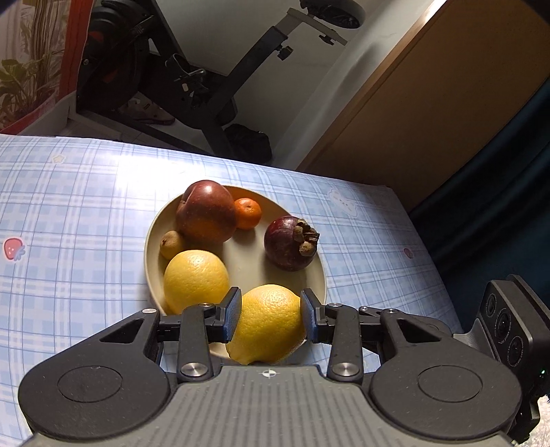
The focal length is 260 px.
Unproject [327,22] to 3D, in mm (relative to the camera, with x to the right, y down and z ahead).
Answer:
(148, -603, 541)

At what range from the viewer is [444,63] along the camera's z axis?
1.065 feet

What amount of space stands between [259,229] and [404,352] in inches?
9.53

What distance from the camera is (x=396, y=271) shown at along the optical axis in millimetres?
397

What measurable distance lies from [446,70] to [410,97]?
0.10 meters

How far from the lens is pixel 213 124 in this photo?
0.84 metres

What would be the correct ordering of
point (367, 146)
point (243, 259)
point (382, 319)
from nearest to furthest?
point (382, 319)
point (243, 259)
point (367, 146)

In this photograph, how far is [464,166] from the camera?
0.48 meters

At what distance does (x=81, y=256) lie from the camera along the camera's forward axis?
0.602ft

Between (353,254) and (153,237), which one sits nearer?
(153,237)

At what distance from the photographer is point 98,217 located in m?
0.21

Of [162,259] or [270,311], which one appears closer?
[270,311]

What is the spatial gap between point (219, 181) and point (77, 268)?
202 millimetres

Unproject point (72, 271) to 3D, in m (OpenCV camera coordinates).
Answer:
(-0.177, 0.033, 0.172)

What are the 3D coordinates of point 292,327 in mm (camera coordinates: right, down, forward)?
(9, 52, 136)

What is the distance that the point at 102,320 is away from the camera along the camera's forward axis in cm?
16.7

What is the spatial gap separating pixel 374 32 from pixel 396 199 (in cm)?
50.1

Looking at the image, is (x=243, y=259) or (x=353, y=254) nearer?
(x=243, y=259)

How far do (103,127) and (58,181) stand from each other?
773 mm

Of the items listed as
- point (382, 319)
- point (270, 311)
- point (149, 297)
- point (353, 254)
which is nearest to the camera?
point (382, 319)

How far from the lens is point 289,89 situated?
94.4 cm

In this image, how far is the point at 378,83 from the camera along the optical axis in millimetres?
401

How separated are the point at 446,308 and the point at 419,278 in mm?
103
